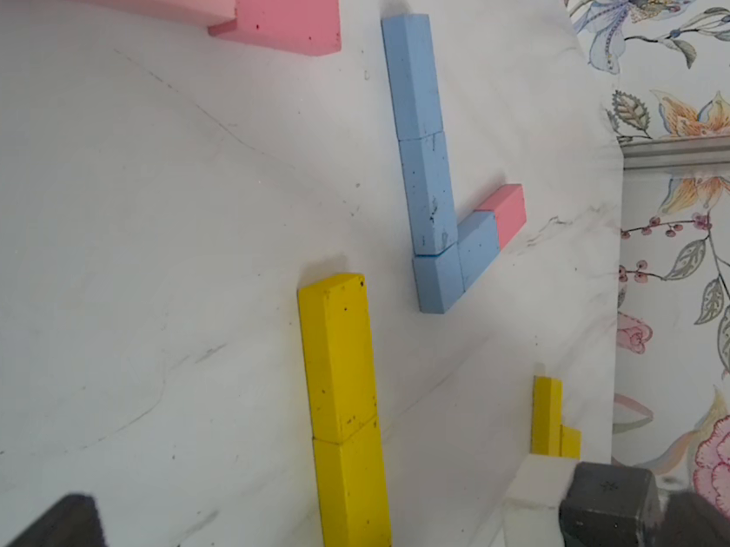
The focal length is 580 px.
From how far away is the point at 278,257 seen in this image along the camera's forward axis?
234 mm

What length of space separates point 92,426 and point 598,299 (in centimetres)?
62.4

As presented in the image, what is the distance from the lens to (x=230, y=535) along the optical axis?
220 millimetres

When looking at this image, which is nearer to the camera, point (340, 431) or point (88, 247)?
point (88, 247)

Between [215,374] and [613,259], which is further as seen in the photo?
[613,259]

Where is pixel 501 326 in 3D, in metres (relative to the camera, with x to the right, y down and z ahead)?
(0.101, 0.034, 0.433)

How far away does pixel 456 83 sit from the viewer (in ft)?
1.204

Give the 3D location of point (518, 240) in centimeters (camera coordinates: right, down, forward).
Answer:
(12.2, -2.7, 46.0)

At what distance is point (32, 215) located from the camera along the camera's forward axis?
0.157 m

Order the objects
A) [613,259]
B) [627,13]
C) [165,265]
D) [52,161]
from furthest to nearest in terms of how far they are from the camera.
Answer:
[613,259]
[627,13]
[165,265]
[52,161]

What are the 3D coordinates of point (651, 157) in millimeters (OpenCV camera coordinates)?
(441, -169, 871)

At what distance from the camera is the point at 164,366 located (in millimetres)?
194

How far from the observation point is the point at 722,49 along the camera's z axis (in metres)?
0.673

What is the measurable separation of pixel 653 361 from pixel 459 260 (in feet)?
1.948

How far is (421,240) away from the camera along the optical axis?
318 millimetres

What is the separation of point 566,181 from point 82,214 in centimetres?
50.5

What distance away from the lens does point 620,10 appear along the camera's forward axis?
65.6 centimetres

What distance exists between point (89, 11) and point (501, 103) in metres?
0.324

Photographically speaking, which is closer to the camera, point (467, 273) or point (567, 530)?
point (567, 530)

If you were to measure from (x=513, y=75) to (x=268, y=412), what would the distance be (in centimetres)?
33.1

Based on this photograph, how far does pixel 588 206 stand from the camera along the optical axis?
65.5 cm

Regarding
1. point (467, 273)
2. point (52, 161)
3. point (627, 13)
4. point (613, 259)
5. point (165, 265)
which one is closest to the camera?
point (52, 161)

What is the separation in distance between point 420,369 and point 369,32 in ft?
0.562
